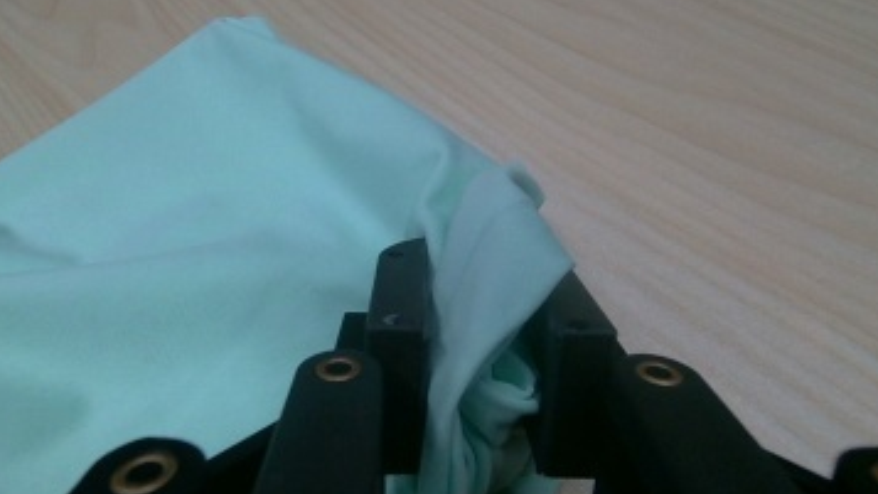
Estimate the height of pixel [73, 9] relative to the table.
0.0cm
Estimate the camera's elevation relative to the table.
10.5cm
